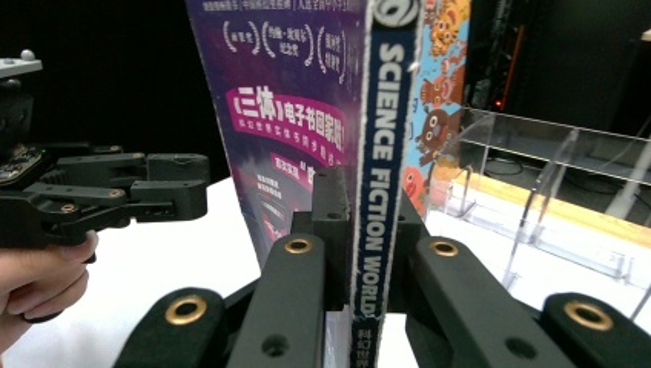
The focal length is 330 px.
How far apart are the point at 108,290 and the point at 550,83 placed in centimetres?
186.7

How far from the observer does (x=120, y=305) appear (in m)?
0.315

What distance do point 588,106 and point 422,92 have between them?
1.483 meters

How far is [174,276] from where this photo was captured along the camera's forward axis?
1.135 ft

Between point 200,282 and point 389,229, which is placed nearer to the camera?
point 389,229

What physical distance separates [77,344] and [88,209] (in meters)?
0.195

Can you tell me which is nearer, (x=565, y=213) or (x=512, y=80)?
(x=565, y=213)

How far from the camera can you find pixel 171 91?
102.6 cm

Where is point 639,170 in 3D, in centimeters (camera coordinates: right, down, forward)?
(28.0, -1.2, 29.5)

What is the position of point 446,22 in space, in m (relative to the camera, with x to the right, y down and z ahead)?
(0.116, -0.155, 0.317)

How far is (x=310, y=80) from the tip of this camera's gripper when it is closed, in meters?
0.046

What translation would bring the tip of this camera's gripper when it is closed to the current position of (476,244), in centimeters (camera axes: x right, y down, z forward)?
(15.7, 6.0, 25.1)

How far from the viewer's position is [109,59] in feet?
2.904

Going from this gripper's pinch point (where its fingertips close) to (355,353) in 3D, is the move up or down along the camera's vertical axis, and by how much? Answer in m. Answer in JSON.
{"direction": "down", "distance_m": 0.035}

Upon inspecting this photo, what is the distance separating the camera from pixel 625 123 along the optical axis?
4.625 ft

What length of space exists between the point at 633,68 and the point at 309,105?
1.655m

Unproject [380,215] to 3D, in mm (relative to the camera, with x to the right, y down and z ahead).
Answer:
(10, 6, 61)

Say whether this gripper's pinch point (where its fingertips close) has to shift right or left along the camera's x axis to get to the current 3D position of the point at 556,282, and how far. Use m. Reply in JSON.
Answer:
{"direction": "right", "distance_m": 0.211}

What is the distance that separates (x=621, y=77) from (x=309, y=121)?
163.8 cm

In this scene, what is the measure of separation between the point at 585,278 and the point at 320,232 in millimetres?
355

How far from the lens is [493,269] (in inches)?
13.04

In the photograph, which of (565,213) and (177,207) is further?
(565,213)

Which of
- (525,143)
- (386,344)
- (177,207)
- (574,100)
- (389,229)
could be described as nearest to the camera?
(389,229)

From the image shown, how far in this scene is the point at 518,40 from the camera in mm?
1680

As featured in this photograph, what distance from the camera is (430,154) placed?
37.8cm

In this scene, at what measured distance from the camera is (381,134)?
0.176 ft

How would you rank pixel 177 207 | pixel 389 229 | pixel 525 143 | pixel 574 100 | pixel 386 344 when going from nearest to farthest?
pixel 389 229 → pixel 177 207 → pixel 386 344 → pixel 525 143 → pixel 574 100
